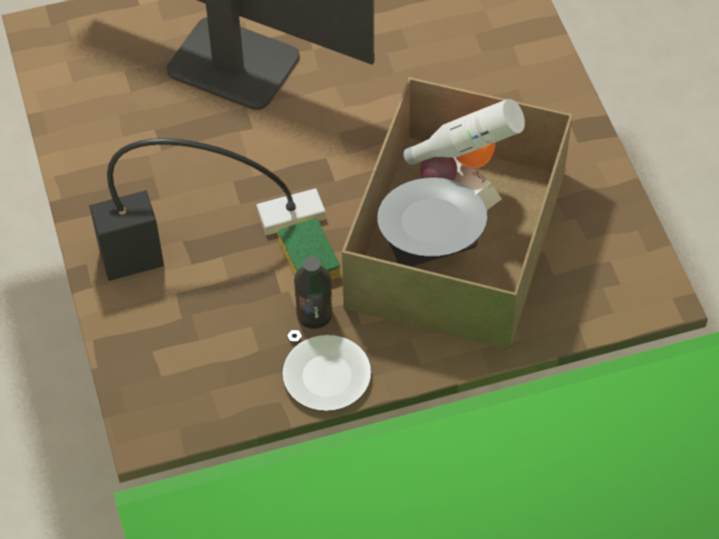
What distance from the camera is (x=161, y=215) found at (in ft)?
10.663

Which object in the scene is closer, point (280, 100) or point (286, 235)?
point (286, 235)

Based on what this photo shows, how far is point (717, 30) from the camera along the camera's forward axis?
15.044ft

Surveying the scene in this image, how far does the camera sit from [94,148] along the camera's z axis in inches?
131.46

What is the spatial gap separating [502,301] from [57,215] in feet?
2.783

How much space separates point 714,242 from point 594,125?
958 mm

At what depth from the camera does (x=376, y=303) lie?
308.7 centimetres

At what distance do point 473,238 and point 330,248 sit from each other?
0.274 metres

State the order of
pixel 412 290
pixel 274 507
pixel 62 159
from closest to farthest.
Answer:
pixel 274 507 → pixel 412 290 → pixel 62 159

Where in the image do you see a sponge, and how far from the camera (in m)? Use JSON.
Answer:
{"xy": [308, 245], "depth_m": 3.164}

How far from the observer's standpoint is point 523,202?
3.255 meters

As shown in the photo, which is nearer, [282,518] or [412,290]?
[282,518]

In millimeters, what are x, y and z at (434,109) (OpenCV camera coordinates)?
(136, -291, 3252)

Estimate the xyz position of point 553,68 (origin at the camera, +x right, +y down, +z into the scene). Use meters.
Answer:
(0.371, -0.385, 3.440)

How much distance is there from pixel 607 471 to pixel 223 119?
1.104 metres

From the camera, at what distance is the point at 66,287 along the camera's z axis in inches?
163.50

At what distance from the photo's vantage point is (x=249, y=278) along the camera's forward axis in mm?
3170

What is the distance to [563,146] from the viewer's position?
3.143m
